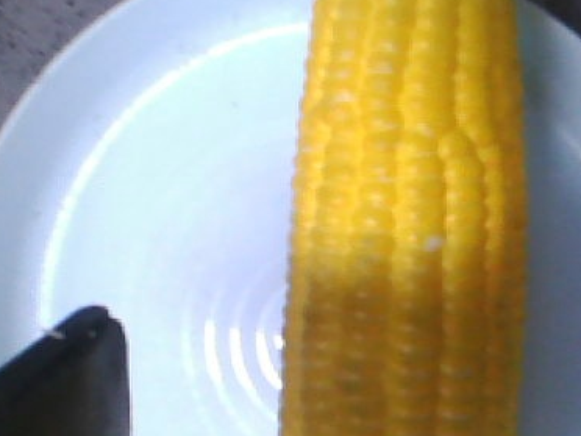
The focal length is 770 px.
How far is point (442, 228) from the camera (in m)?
0.126
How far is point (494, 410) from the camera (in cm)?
12.8
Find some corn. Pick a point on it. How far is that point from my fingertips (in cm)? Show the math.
Where the fingertips would meet: at (381, 357), depth ≈ 11.7 cm
Corn: at (403, 324), depth ≈ 12.5 cm
Forward = object depth - fingertip depth = 12.5 - 11.7 = 0.8 cm
Right of the fingertips ≈ 0.4 cm
Down from the fingertips ≈ -0.3 cm
Straight-line distance = √(forward² + right² + down²) = √(0.8² + 0.4² + (-0.3)²) = 0.9 cm
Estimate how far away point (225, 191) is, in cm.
19.6
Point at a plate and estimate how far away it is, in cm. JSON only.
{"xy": [133, 188], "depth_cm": 20.2}
